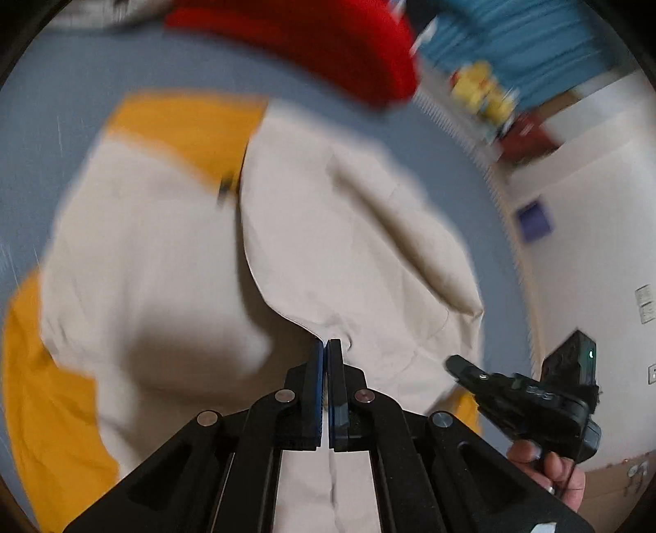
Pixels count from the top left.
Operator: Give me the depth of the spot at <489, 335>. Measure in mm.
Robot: 475 mm
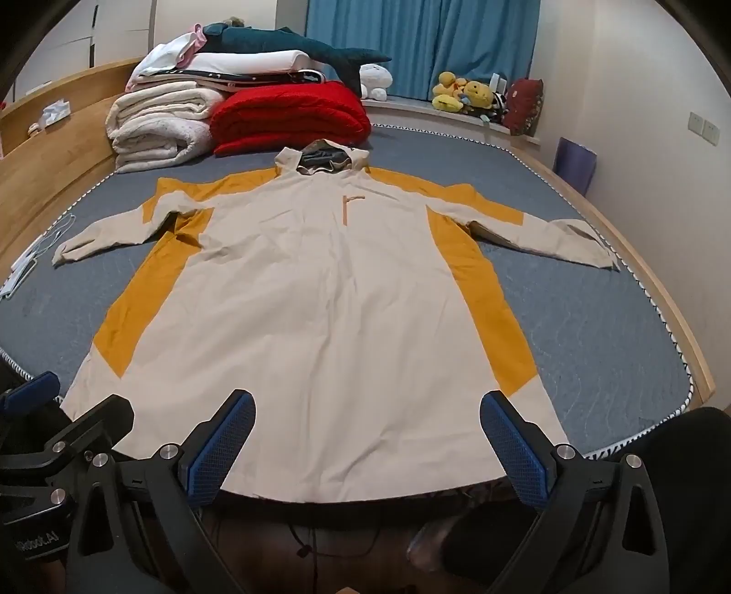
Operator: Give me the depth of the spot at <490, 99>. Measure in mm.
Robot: 1116 mm
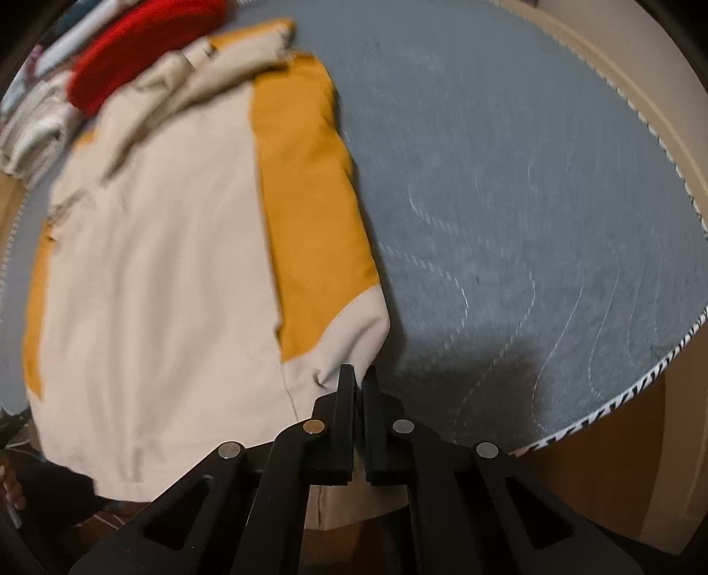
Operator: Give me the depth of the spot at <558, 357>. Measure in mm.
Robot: 138 mm
